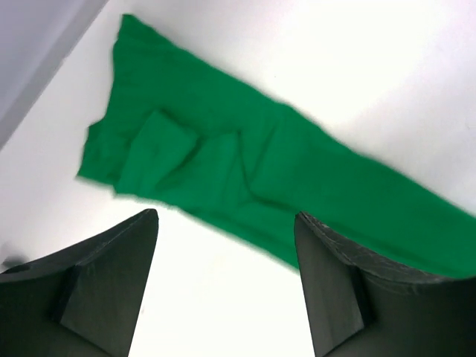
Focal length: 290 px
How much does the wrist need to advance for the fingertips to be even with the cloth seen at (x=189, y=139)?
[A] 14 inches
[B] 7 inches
[B] 7 inches
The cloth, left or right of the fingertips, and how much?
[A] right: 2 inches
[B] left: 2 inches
[B] left: 2 inches
